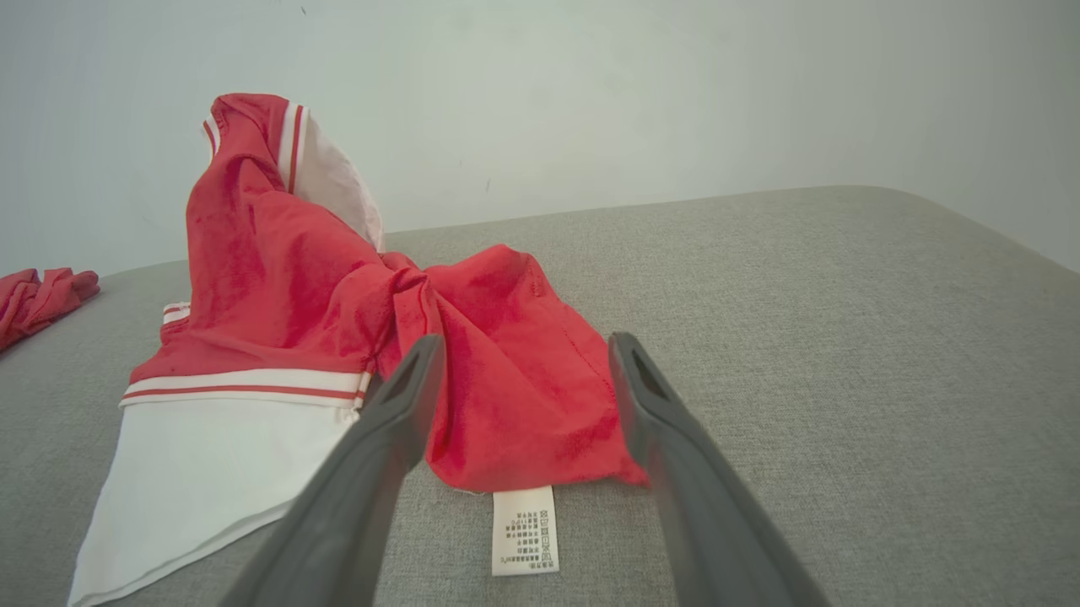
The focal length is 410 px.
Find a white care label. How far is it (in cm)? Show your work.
Pixel: (525, 529)
Endpoints: (518, 490), (526, 574)
Size in the image = sqrt((526 - 518)^2 + (574 - 490)^2) = 84 px
Actual size ≈ 3.3 cm
Depth = focal length * actual size / size in the image = 410 * 3.3 / 84 = 16.1 cm
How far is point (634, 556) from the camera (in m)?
0.157
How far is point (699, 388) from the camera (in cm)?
21.1
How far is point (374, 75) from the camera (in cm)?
54.5
